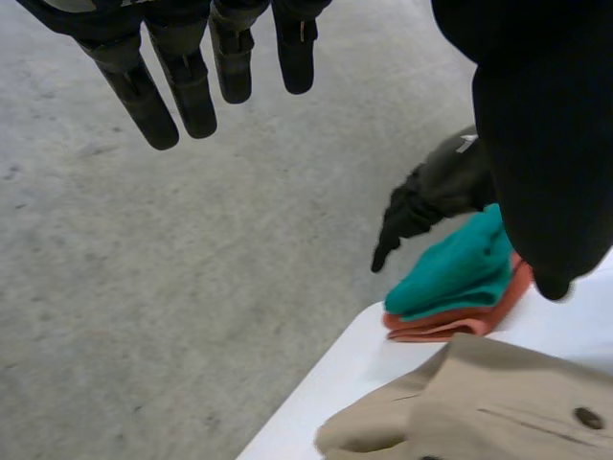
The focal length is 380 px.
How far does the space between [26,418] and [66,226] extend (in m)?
0.27

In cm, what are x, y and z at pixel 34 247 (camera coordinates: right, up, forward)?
(-40.3, -2.1, 54.9)

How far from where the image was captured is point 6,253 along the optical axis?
0.53 meters

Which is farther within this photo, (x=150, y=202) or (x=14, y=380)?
(x=150, y=202)

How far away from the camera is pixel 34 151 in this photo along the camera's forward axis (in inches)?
23.50

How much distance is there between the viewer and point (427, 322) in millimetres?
543

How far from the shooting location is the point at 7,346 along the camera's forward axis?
491 mm

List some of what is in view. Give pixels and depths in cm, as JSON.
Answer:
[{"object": "orange cloth", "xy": [460, 324], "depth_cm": 49.2}, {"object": "teal cloth", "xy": [460, 268], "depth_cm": 46.6}]

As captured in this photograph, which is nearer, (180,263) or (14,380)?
(14,380)

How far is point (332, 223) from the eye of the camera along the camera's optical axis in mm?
951

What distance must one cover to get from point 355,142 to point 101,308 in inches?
32.37

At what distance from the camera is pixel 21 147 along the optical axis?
1.928ft

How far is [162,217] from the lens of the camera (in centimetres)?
68.7

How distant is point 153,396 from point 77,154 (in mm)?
419

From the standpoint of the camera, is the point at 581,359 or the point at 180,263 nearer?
the point at 581,359

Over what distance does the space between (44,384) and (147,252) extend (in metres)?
0.24

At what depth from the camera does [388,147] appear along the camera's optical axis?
1228 millimetres

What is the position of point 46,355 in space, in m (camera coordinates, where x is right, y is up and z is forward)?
(-0.359, -0.168, 0.512)
